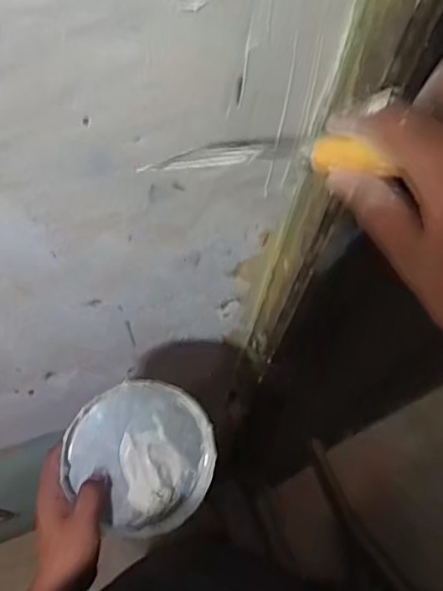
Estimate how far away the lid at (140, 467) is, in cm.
53.4
